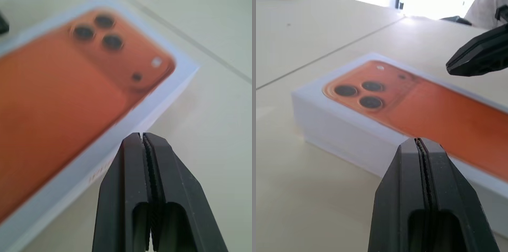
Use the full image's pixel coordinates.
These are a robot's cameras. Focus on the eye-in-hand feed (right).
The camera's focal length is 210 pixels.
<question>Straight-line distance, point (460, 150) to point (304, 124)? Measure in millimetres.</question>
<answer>~100 millimetres</answer>
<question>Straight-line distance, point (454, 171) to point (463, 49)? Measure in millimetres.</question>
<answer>~141 millimetres</answer>
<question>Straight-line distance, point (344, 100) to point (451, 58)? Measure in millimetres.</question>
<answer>~109 millimetres</answer>
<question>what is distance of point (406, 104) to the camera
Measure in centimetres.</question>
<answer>I'd estimate 13.9 centimetres.</answer>
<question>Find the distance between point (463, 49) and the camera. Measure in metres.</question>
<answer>Close to 0.174 metres.</answer>
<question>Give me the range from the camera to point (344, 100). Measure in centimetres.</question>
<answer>About 13.1 centimetres.</answer>
